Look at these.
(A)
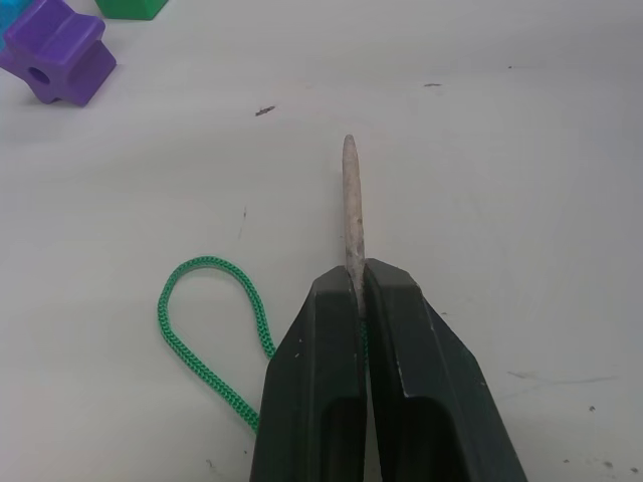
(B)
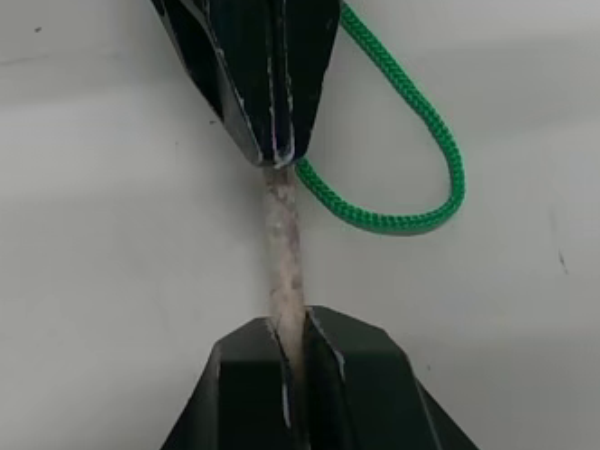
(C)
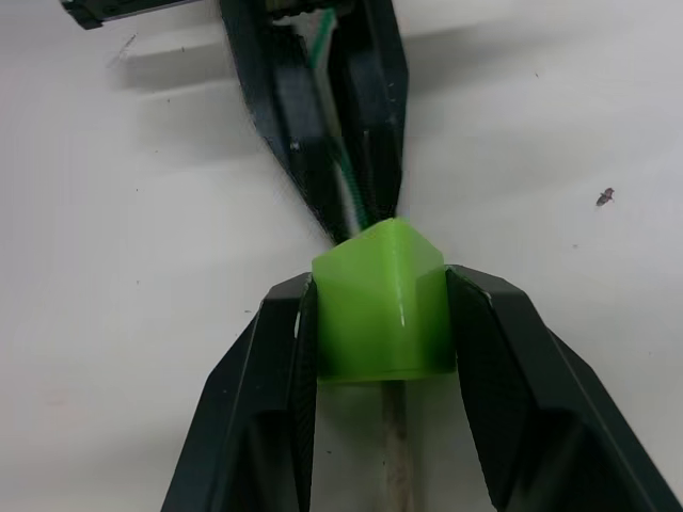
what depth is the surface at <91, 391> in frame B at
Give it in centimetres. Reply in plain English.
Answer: The camera is 10.6 cm from the surface at <91, 391> in frame B.
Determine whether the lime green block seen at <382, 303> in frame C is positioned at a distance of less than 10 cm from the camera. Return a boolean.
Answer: true
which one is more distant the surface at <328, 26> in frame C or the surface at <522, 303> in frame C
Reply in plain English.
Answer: Farther: the surface at <328, 26> in frame C
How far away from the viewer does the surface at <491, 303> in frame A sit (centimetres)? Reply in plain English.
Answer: The surface at <491, 303> in frame A sits about 9.8 cm away.
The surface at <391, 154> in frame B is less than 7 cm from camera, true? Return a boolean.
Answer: false
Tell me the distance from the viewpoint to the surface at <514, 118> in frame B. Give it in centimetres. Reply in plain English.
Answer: 13.4 cm, roughly.
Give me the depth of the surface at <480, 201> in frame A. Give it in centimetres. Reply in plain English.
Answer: Estimated at 11.3 cm.
